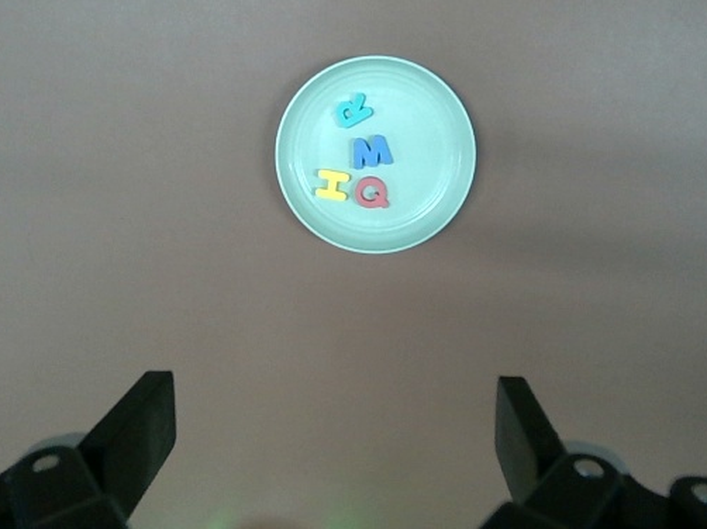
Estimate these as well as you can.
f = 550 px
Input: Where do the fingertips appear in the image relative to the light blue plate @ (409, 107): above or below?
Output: In the image, the fingertips are below the light blue plate @ (409, 107).
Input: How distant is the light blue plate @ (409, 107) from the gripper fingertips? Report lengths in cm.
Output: Distance is 42.3cm.
